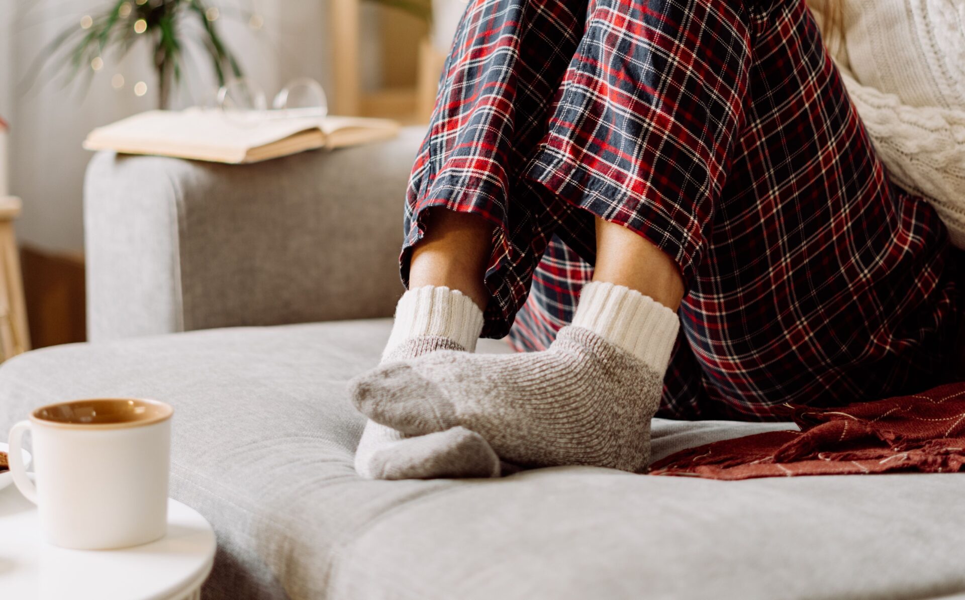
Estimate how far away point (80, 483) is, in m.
1.137
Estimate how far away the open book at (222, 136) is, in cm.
192.8
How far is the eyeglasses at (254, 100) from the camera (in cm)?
213.9
